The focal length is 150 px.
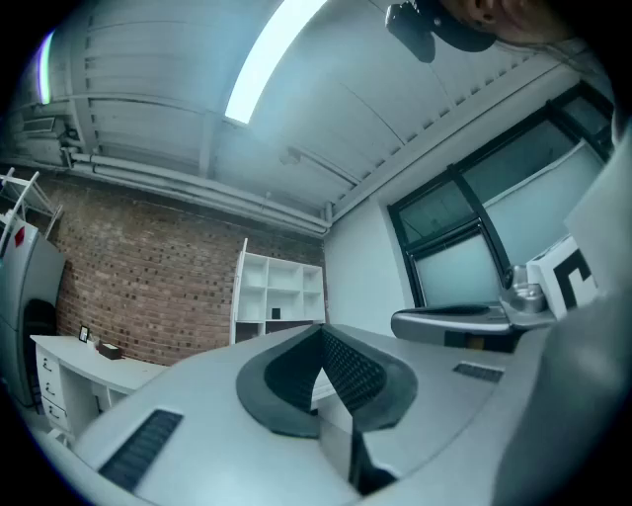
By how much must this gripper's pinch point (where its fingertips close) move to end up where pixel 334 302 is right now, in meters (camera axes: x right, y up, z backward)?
(0.215, -0.650, -1.869)

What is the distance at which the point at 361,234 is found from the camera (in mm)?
1809

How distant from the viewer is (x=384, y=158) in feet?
4.93

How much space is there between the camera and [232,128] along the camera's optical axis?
109.8 cm

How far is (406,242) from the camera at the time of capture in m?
1.66

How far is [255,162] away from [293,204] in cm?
79.2

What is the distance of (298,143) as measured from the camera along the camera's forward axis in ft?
4.40

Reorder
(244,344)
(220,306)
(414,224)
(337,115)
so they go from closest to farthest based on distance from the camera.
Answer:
(244,344) < (337,115) < (220,306) < (414,224)

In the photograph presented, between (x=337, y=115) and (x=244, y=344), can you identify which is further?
(x=337, y=115)

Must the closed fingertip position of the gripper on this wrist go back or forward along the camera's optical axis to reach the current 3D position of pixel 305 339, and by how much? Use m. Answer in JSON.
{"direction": "back", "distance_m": 0.020}

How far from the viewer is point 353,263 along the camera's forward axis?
184.4 cm

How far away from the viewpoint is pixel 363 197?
1812 mm

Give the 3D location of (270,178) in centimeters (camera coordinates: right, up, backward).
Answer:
(-60.5, 92.8, -172.4)

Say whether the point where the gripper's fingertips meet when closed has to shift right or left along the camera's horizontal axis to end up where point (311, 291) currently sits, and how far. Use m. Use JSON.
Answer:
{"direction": "left", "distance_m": 0.081}

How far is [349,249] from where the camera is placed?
1.95 metres

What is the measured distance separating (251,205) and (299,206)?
766 mm

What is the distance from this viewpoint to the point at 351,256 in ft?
6.24

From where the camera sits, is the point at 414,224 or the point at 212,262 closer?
the point at 212,262

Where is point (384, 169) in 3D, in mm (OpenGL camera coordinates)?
(776, 961, -1526)

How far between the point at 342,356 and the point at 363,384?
0.02 m

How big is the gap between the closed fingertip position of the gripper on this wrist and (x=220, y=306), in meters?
1.62

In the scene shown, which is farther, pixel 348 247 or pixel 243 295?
pixel 348 247

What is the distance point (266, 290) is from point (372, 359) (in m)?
1.44

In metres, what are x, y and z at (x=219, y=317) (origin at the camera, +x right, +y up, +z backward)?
(-0.976, -0.656, -1.254)

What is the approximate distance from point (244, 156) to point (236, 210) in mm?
628

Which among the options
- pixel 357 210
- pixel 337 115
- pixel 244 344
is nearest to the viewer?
pixel 244 344

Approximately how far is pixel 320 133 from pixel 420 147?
1.03 meters
